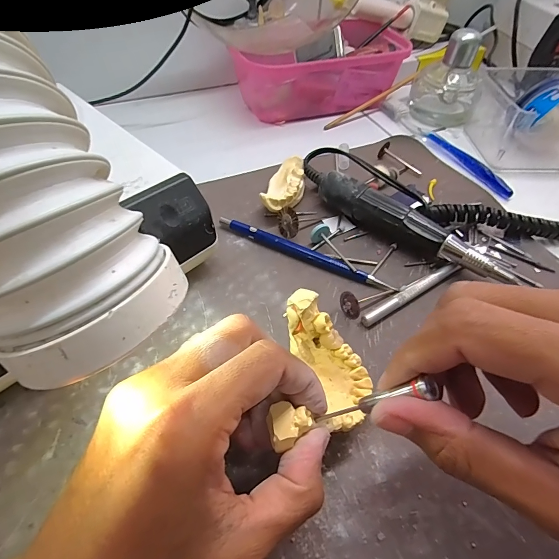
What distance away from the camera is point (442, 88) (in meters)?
0.38

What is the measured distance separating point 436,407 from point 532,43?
53.0cm

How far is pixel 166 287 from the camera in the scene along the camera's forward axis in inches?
4.52

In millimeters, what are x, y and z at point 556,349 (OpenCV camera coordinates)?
(72, 18, 90)

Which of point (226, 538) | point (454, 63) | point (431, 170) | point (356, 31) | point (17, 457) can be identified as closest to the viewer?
point (226, 538)

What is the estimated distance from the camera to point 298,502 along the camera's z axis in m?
0.13

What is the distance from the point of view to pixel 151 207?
19.9 centimetres

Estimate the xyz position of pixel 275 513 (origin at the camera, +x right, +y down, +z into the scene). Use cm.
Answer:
(-0.1, 8.6, 12.7)

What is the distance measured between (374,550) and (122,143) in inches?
10.63

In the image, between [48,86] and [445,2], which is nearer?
[48,86]

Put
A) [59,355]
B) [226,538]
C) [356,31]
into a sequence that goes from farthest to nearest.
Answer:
[356,31]
[226,538]
[59,355]

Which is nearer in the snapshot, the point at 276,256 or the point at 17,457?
the point at 17,457

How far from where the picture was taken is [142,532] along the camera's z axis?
10.0cm

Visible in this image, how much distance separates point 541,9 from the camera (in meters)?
0.42

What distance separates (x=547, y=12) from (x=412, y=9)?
157 millimetres

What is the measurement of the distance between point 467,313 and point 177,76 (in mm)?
435

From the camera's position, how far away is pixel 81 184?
10.0 centimetres

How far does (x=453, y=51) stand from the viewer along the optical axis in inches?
14.45

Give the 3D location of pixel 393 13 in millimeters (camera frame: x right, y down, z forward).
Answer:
(134, -313, 410)

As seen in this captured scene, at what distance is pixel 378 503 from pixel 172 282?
0.14 metres

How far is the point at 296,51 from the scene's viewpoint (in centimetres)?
37.5

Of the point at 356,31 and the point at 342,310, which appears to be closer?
the point at 342,310

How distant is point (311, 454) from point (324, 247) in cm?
16.2
